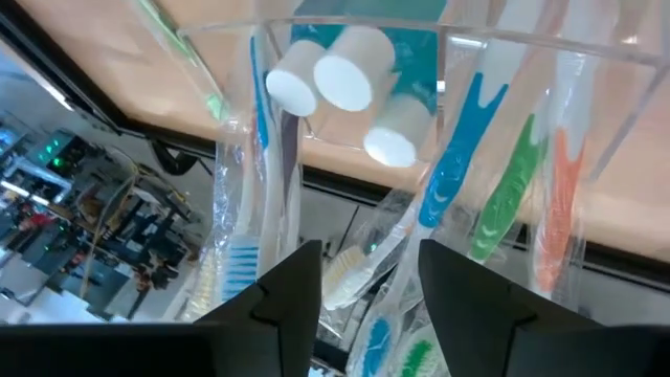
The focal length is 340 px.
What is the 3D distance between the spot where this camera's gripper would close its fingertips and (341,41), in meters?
0.07

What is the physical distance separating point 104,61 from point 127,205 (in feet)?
14.51

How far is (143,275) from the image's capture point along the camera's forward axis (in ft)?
13.80

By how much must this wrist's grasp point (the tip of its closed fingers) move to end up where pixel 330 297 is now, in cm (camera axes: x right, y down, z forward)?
(-1.4, 3.7, 6.9)

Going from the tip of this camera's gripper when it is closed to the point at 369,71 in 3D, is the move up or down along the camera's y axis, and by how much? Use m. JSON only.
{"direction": "up", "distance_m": 0.056}

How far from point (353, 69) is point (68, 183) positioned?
15.531ft

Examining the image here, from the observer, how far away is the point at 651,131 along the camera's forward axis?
7.02 inches

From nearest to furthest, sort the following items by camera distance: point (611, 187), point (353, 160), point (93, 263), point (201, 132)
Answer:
point (611, 187) → point (353, 160) → point (201, 132) → point (93, 263)

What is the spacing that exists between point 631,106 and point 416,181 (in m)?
0.16

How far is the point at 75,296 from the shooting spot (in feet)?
13.53

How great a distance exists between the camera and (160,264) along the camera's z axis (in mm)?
4325

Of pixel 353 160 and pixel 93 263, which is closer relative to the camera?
pixel 353 160

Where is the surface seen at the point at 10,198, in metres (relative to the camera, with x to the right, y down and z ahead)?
(-3.763, 0.078, 3.869)

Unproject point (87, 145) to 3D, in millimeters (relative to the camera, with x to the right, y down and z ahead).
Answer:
(-2867, -534, 3845)

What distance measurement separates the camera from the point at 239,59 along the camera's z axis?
0.27m

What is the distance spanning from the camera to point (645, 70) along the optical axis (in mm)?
156

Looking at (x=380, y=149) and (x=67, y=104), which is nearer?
(x=380, y=149)

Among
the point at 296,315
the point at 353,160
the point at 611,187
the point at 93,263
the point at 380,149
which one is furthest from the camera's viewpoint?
the point at 93,263

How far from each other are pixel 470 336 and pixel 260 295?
0.151 feet

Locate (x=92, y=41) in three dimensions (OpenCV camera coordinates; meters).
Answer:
(-0.257, -0.158, 0.352)

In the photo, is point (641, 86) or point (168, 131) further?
point (168, 131)

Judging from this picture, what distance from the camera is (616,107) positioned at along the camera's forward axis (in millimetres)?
175

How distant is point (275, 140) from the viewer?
142 millimetres

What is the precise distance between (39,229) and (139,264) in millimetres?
1172

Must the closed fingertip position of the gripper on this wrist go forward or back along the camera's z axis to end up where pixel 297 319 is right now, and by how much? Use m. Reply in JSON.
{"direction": "back", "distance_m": 0.038}

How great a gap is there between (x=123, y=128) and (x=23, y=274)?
506.6 cm

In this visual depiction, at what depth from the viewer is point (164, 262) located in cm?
436.2
